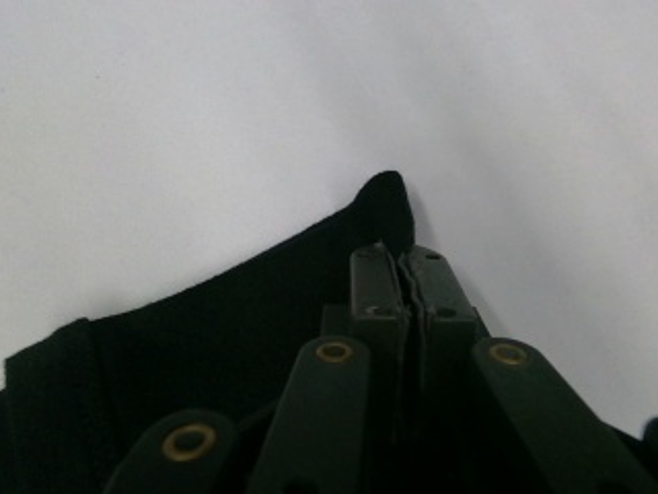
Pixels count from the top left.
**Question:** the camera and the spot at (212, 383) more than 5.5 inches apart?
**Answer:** No

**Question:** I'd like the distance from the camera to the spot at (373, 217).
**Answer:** 0.097 metres

